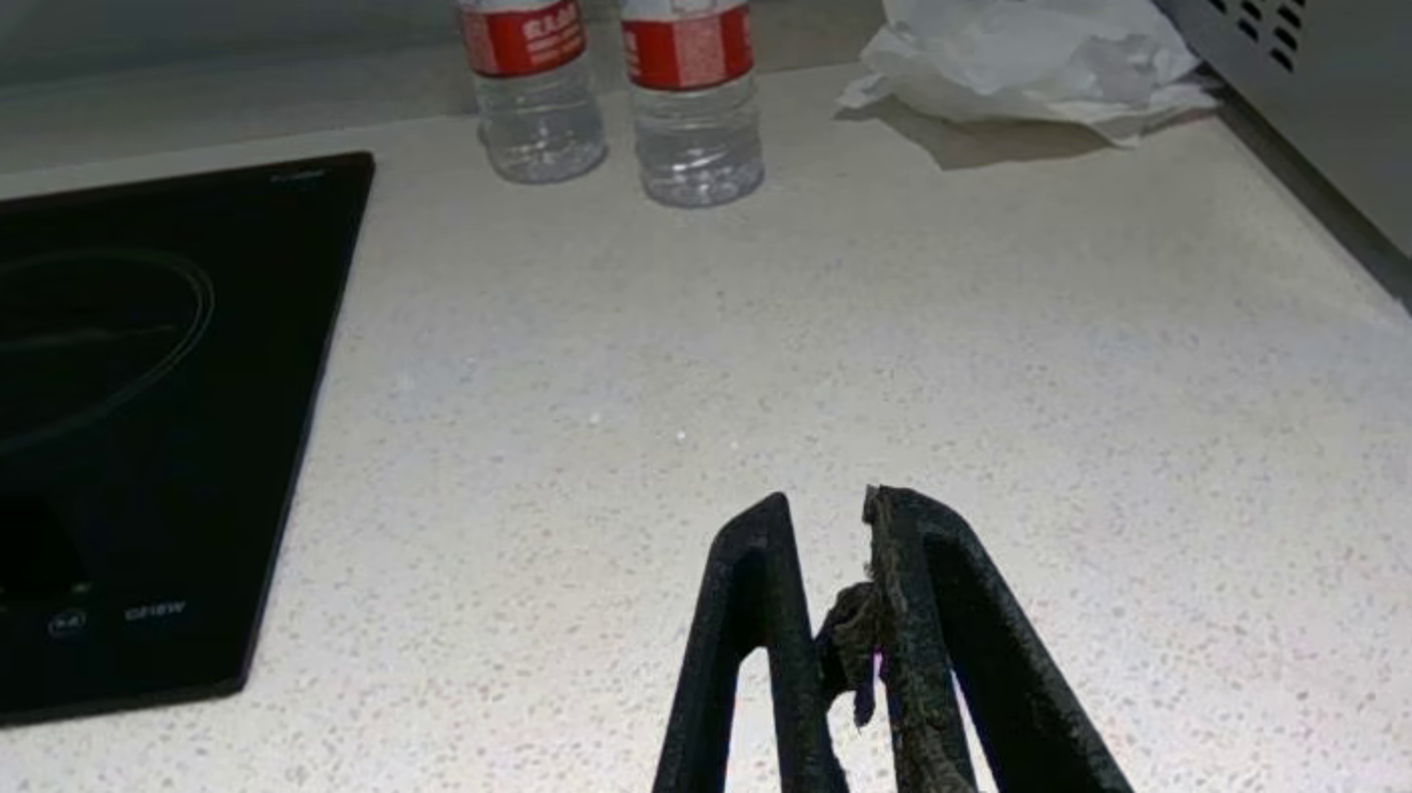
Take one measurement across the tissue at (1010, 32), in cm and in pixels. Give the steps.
Real span ≈ 17.3 cm
Opposite edges: (886, 16), (1196, 58)
Span in pixels = √((1196 − 886)² + (58 − 16)²) = 313 px
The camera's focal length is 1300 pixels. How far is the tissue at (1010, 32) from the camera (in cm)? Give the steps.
Distance from the camera = focal length × real span / span in pixels = 1300 × 17.3 / 313 = 71.9 cm
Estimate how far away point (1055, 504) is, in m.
0.465
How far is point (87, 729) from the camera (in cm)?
42.2
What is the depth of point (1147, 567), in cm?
43.8
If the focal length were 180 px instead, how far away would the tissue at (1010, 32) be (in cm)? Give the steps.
Distance from the camera = focal length × real span / span in pixels = 180 × 17.3 / 313 = 9.9 cm
